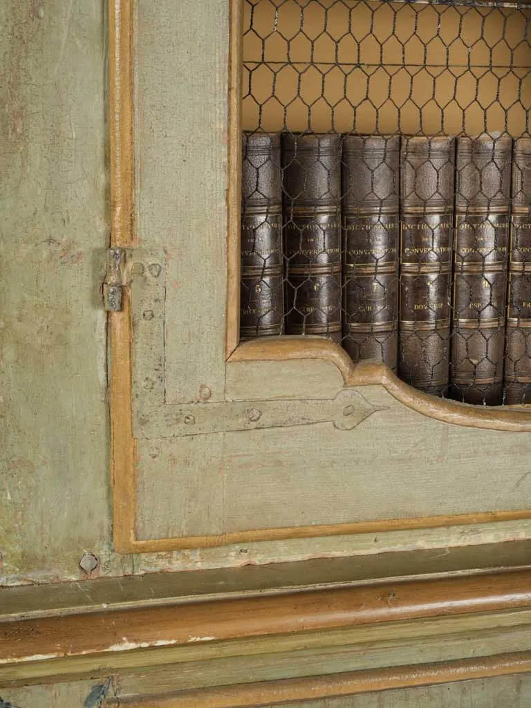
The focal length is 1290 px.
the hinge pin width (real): 0.6 inches
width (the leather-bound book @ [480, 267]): 1.9 inches
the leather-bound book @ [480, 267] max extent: 9.8 inches
